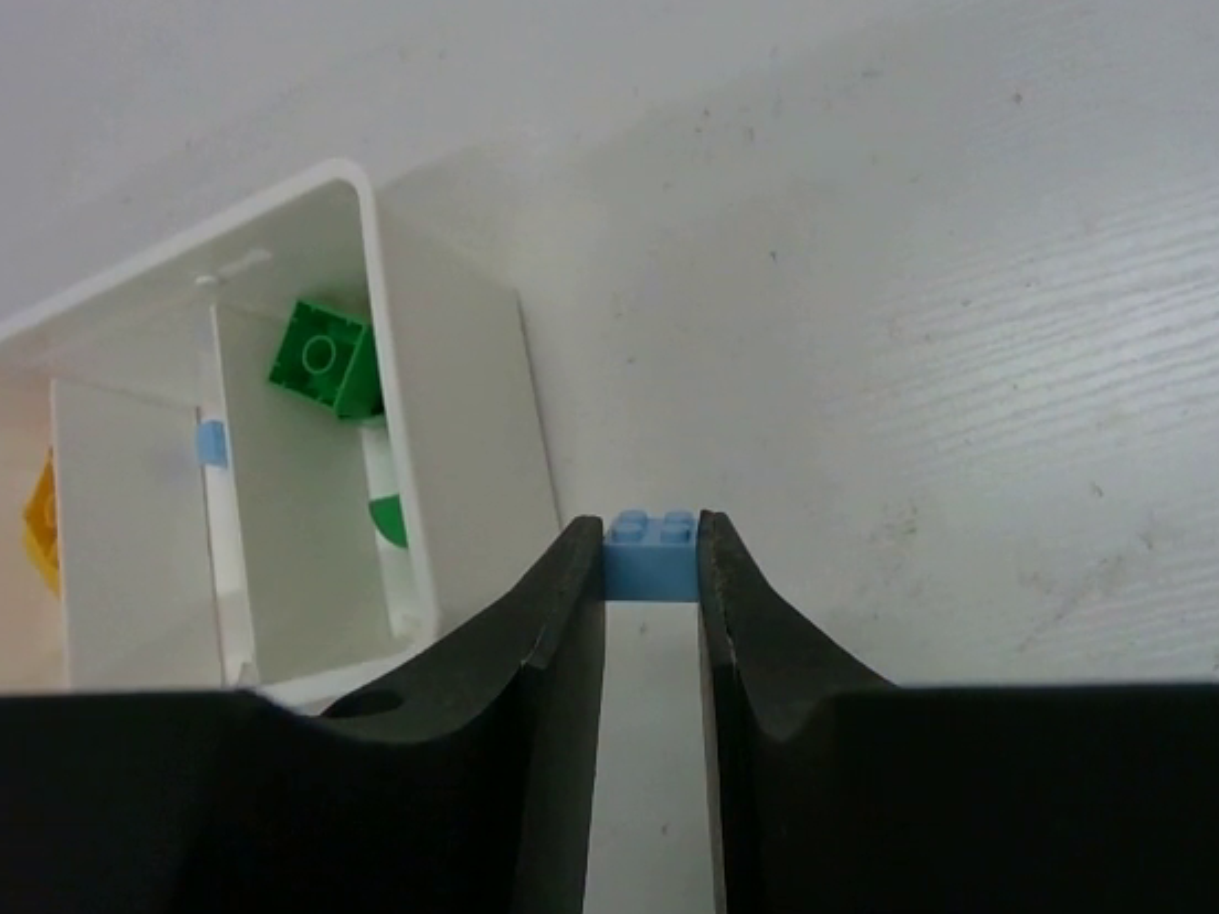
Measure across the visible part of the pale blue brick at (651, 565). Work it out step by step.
Real span ~ 1.5 cm
Edges: (651, 515), (651, 601)
Span in pixels = 601 - 515 = 86 px
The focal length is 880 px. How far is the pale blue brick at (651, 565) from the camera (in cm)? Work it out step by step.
Depth = focal length * real span / span in pixels = 880 * 1.5 / 86 = 15.3 cm
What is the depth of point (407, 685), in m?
0.079
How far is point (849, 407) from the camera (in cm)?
27.1
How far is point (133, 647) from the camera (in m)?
0.315
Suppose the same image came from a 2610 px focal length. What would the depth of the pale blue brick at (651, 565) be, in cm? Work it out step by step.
Depth = focal length * real span / span in pixels = 2610 * 1.5 / 86 = 45.5 cm
